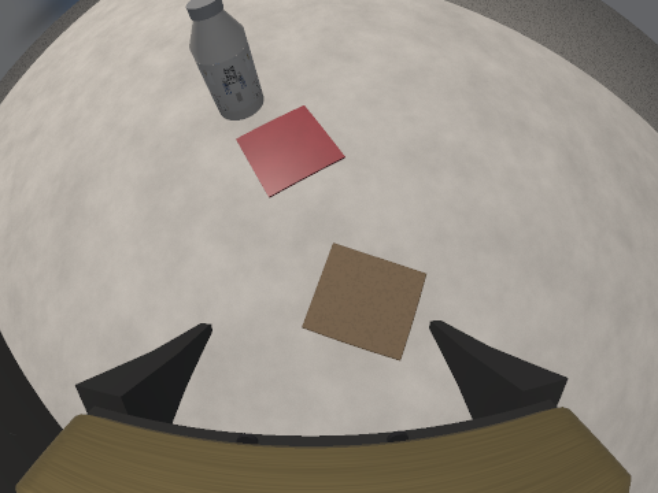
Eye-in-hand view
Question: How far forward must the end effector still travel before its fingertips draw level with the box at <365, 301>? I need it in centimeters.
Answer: Approximately 6.1 cm

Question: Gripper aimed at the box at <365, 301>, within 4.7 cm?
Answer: Yes

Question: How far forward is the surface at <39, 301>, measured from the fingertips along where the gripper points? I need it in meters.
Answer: Approximately 0.109 m

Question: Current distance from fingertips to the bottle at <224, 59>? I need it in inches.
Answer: Approximately 9.2 in

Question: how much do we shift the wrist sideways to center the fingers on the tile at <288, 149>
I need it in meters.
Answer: Left 0.030 m

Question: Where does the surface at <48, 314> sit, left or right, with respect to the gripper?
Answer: Left

